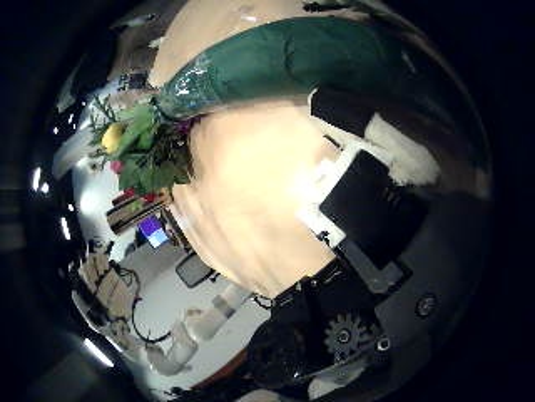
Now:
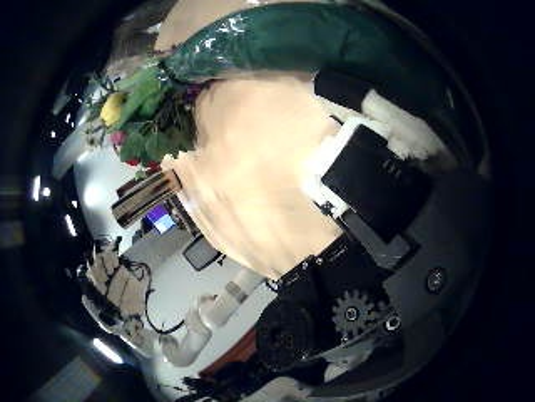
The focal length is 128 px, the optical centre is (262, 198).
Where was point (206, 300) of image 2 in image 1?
[193, 314]
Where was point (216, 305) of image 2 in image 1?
[203, 319]
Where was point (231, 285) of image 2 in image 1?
[218, 299]
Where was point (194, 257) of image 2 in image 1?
[187, 273]
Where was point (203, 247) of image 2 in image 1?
[195, 263]
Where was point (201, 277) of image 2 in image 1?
[193, 293]
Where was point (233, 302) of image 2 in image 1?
[220, 316]
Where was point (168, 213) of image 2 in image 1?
[161, 227]
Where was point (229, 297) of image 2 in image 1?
[216, 311]
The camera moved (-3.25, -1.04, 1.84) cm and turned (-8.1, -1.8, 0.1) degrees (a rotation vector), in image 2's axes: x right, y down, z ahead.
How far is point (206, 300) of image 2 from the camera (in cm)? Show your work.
Same point in image 1: (193, 314)
Lens distortion: too large to triangulate
Depth ≈ 39.5 cm
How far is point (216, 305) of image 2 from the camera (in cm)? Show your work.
Same point in image 1: (203, 319)
Lens distortion: too large to triangulate
Depth ≈ 34.9 cm
